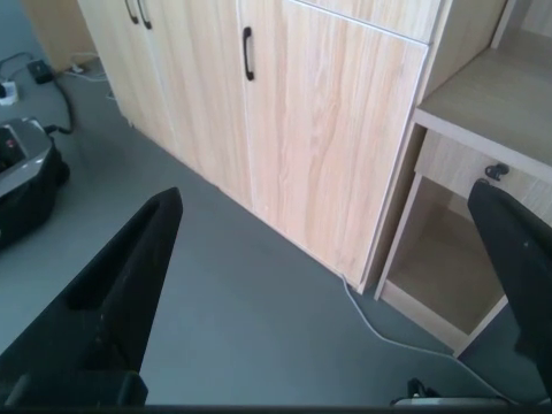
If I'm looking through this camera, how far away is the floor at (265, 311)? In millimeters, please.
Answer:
I'd say 1096 millimeters.
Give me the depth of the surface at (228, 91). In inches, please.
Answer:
Roughly 39.1 inches from the viewpoint.
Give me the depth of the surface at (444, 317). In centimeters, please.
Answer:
The depth is 97.9 centimeters.
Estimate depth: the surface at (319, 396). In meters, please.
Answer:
Its depth is about 0.951 meters.
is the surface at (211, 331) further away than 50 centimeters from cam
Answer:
yes
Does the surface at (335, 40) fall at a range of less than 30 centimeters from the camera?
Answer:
no
